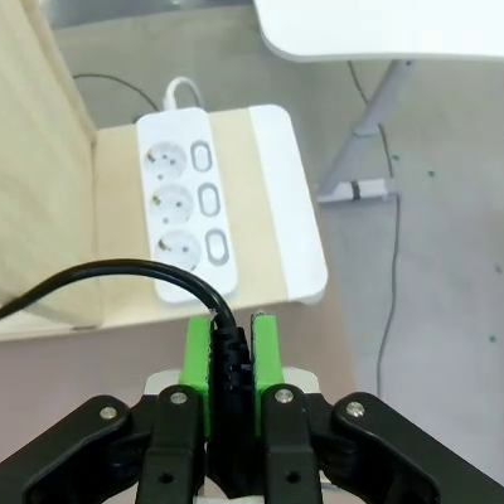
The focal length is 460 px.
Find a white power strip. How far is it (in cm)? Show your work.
Location: (183, 189)
Opposite edges: (145, 211), (223, 198)
Size in pixels = sqrt((223 - 145)^2 + (211 - 198)^2) = 79 px
Actual size ≈ 6.7 cm
Distance from the camera = focal length * actual size / size in pixels = 460 * 6.7 / 79 = 39.0 cm
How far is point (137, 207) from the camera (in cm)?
42.5
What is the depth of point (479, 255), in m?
1.388
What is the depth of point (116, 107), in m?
1.576
